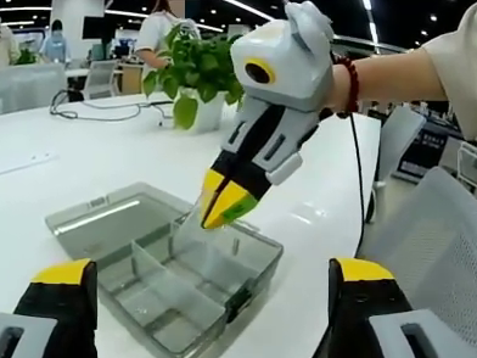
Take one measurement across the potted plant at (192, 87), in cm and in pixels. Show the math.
Actual size ≈ 26.3 cm
Edges: (184, 128), (203, 39)
Size in the image = √((203 - 184)² + (128 - 39)²) = 91 px
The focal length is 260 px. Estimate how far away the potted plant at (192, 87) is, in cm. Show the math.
Depth = focal length × actual size / size in the image = 260 × 26.3 / 91 = 75.1 cm
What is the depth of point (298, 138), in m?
0.199
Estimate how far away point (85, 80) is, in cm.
277.6
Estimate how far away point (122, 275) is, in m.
0.227
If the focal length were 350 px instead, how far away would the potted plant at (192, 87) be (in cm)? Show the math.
Depth = focal length × actual size / size in the image = 350 × 26.3 / 91 = 101.2 cm
